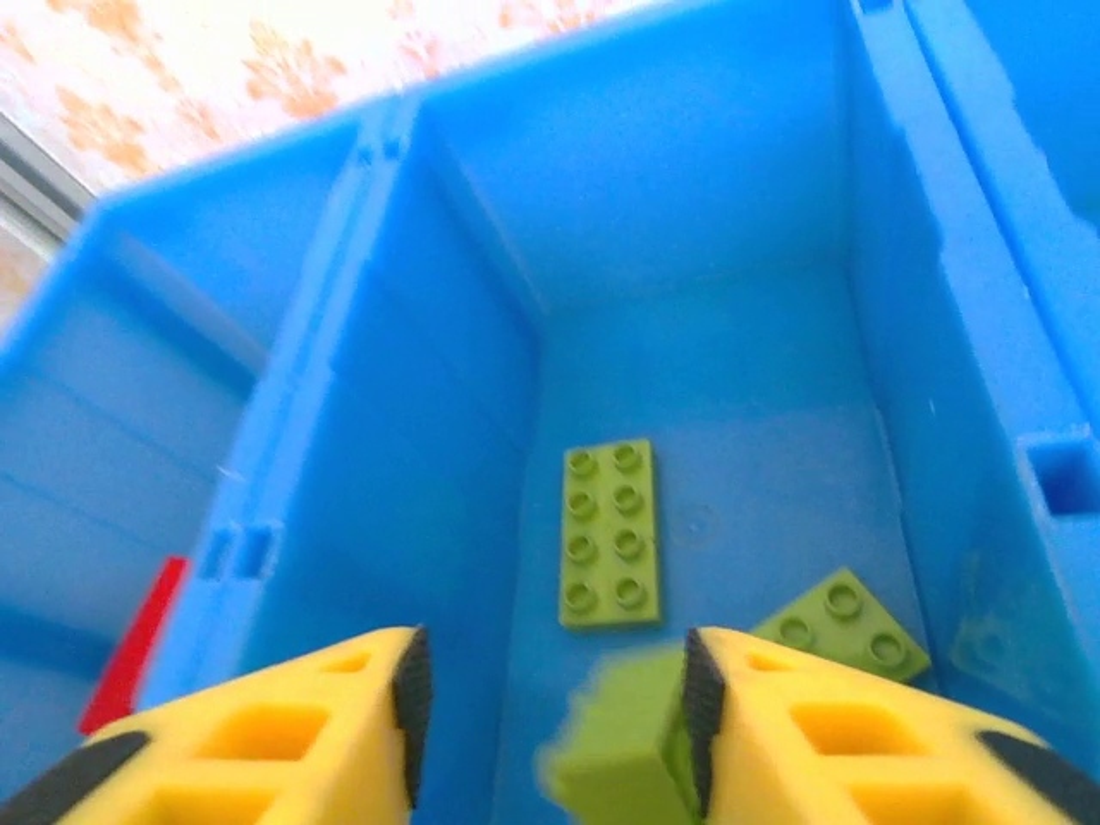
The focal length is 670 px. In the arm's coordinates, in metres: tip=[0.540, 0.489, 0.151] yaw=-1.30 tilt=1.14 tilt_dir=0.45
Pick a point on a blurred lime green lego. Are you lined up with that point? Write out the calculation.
Blurred lime green lego: pixel (628, 757)
Spot straight below the gripper: (618, 703)
Offset right in the picture ≈ 0.003 m
Offset up in the picture ≈ -0.009 m
Picture right, in the arm's axes = (cos(yaw), sin(yaw)) = (cos(-1.30), sin(-1.30)) = (0.267, -0.964)
Picture up, in the arm's axes = (-sin(yaw), cos(yaw)) = (0.964, 0.267)
Move = offset right × picture right + offset up × picture up = 0.003 × (0.267, -0.964) + (-0.009) × (0.964, 0.267) = (-0.008, -0.005) m
New position = tip + move = (0.540, 0.489) + (-0.008, -0.005) = (0.532, 0.484) m
Length of the move = √((-0.008)² + (-0.005)²) = 0.009 m
Lined up (within 0.02 m)? 0.009 < 0.02, so yes
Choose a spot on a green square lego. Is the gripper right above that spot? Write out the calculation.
Green square lego: pixel (843, 623)
Spot straight below the gripper: (618, 703)
Offset right in the picture ≈ 0.041 m
Offset up in the picture ≈ 0.034 m
Picture right, in the arm's axes = (cos(yaw), sin(yaw)) = (cos(-1.30), sin(-1.30)) = (0.267, -0.964)
Picture up, in the arm's axes = (-sin(yaw), cos(yaw)) = (0.964, 0.267)
Move = offset right × picture right + offset up × picture up = 0.041 × (0.267, -0.964) + 0.034 × (0.964, 0.267) = (0.044, -0.030) m
New position = tip + move = (0.540, 0.489) + (0.044, -0.030) = (0.584, 0.459) m
Length of the move = √(0.044² + (-0.030)²) = 0.053 m
Lined up (within 0.02 m)? 0.053 ≥ 0.02, so no
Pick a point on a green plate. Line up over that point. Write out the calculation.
Green plate: pixel (609, 530)
Spot straight below the gripper: (618, 703)
Offset right in the picture ≈ -0.024 m
Offset up in the picture ≈ 0.074 m
Picture right, in the arm's axes = (cos(yaw), sin(yaw)) = (cos(-1.30), sin(-1.30)) = (0.267, -0.964)
Picture up, in the arm's axes = (-sin(yaw), cos(yaw)) = (0.964, 0.267)
Move = offset right × picture right + offset up × picture up = -0.024 × (0.267, -0.964) + 0.074 × (0.964, 0.267) = (0.065, 0.043) m
New position = tip + move = (0.540, 0.489) + (0.065, 0.043) = (0.605, 0.532) m
Length of the move = √(0.065² + 0.043²) = 0.078 m
Lined up to begin with (within 0.02 m)? 0.078 ≥ 0.02, so no
